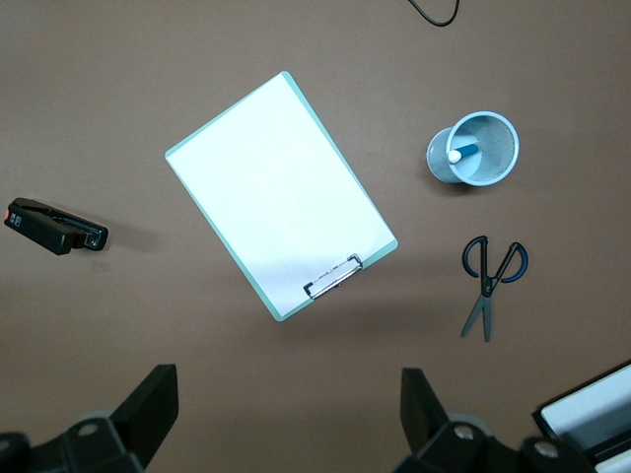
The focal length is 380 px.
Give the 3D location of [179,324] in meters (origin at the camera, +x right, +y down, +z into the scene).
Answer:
(-0.216, 0.136, 0.597)

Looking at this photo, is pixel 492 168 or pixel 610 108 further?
pixel 610 108

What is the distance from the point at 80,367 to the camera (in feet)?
1.990

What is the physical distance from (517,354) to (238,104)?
1.871 feet

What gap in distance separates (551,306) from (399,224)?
26.7 cm

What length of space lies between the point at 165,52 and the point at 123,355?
0.470 m

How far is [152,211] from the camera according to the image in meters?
0.580

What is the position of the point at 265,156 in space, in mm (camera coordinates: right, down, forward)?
(-77, -122, 567)

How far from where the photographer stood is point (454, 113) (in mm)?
555

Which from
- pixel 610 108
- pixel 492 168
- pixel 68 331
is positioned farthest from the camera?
pixel 68 331

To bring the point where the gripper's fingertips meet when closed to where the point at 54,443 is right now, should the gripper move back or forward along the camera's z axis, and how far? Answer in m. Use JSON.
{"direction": "back", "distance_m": 0.061}

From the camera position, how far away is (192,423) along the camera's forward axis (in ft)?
2.008

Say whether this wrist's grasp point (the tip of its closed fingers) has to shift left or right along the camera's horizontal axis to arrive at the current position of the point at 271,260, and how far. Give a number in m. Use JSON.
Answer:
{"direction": "left", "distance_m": 0.060}

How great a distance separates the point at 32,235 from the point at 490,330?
67.6cm

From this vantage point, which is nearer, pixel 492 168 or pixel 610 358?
pixel 492 168

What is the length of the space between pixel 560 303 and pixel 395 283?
25.4cm

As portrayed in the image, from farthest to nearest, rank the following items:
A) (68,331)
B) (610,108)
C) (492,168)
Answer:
1. (68,331)
2. (610,108)
3. (492,168)

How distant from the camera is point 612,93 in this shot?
0.548m

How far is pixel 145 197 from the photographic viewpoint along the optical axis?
0.578m

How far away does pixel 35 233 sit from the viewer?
51.2 centimetres

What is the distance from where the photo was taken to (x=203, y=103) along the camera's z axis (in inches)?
22.14

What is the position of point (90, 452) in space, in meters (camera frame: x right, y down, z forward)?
(-0.058, 0.055, 0.097)

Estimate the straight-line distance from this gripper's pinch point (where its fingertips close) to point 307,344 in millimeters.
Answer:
444

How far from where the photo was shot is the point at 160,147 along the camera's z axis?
57.0 centimetres

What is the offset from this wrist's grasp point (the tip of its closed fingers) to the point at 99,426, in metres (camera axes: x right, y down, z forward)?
(-0.052, -0.005, -0.055)

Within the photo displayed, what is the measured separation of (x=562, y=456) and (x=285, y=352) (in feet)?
1.742
